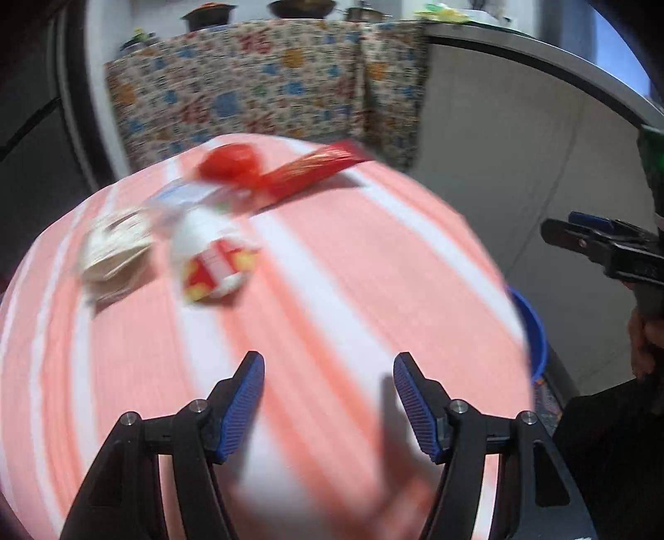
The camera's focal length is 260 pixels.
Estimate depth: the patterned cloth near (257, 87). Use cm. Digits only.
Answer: 69.9
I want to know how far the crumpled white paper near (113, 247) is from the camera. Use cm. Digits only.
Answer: 13.5
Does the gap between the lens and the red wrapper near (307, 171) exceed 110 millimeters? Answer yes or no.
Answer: Yes.
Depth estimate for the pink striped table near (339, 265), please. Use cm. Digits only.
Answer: 17.7
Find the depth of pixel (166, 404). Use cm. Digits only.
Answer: 11.1
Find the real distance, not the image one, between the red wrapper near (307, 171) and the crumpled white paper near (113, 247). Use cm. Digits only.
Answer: 17.8
